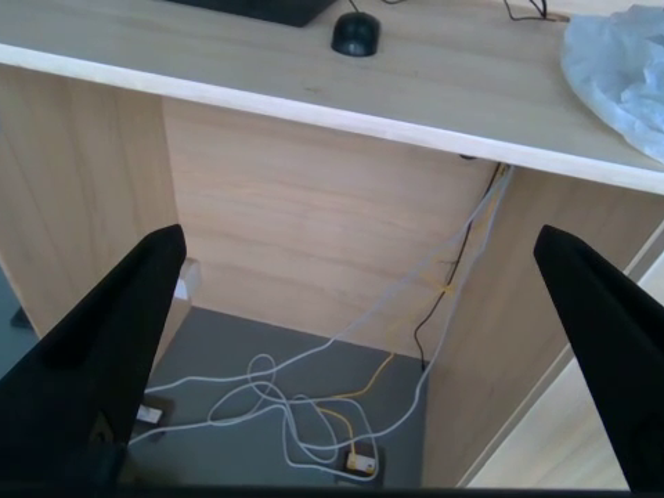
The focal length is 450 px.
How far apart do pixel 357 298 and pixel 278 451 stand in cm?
41.7

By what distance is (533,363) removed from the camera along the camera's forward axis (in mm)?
596

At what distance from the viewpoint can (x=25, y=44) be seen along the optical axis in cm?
38.0

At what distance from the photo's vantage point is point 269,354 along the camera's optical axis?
123.8 centimetres

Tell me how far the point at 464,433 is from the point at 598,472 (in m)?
0.222

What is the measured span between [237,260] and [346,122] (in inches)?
33.50

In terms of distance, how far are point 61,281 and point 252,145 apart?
16.93 inches

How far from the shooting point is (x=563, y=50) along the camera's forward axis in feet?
1.564

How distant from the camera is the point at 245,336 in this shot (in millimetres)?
1272

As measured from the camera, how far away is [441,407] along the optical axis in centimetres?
101.6

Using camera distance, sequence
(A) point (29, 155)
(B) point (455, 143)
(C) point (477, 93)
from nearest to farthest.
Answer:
(B) point (455, 143) < (C) point (477, 93) < (A) point (29, 155)

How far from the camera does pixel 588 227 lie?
1.706 ft

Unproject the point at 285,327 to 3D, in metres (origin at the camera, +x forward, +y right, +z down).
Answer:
(1.305, -0.134, 0.226)

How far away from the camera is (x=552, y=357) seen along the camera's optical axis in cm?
54.7

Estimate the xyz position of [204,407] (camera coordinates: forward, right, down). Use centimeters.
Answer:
(113.2, -32.3, 40.0)

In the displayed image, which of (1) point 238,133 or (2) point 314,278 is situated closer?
(1) point 238,133

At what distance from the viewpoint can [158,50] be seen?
0.410 metres

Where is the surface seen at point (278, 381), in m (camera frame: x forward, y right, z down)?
(1.187, -0.140, 0.348)

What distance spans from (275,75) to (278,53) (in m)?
0.060

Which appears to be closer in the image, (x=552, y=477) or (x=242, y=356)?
(x=552, y=477)

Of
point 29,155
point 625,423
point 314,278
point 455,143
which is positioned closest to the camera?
point 625,423

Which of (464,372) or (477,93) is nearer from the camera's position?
(477,93)

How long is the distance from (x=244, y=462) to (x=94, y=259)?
58.4 centimetres
